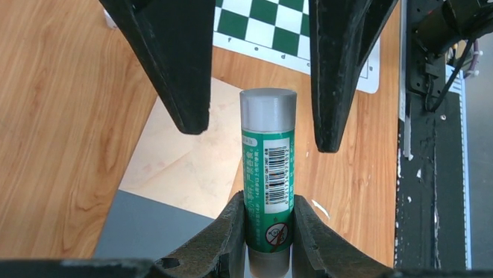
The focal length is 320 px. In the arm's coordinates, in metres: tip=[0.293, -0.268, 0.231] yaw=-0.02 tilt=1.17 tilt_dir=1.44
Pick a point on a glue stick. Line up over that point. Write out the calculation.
Glue stick: at (268, 104)
Where the gripper would land: (270, 200)
Error right in the image ~ -0.015 m
Error up in the image ~ 0.023 m
Image right, in the arm's axes = (cos(yaw), sin(yaw)) = (cos(-0.02), sin(-0.02)) = (1.000, -0.020)
Image up, in the arm's axes = (-sin(yaw), cos(yaw)) = (0.020, 1.000)
Move = error right * image right + error up * image up = -0.015 * (1.000, -0.020) + 0.023 * (0.020, 1.000) = (-0.015, 0.023) m
New position = tip + move = (0.293, -0.268) + (-0.015, 0.023) = (0.278, -0.245) m
Length of the move = sqrt((-0.015)**2 + 0.023**2) = 0.027 m
Lined up to begin with (within 0.02 m)? 0.027 >= 0.02, so no
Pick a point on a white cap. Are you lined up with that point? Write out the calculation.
White cap: at (268, 264)
Where the gripper would land: (270, 200)
Error right in the image ~ -0.005 m
Error up in the image ~ -0.027 m
Image right, in the arm's axes = (cos(yaw), sin(yaw)) = (cos(-0.02), sin(-0.02)) = (1.000, -0.020)
Image up, in the arm's axes = (-sin(yaw), cos(yaw)) = (0.020, 1.000)
Move = error right * image right + error up * image up = -0.005 * (1.000, -0.020) + (-0.027) * (0.020, 1.000) = (-0.006, -0.027) m
New position = tip + move = (0.293, -0.268) + (-0.006, -0.027) = (0.287, -0.295) m
Length of the move = sqrt((-0.006)**2 + (-0.027)**2) = 0.028 m
Lined up (within 0.02 m)? 0.028 >= 0.02, so no
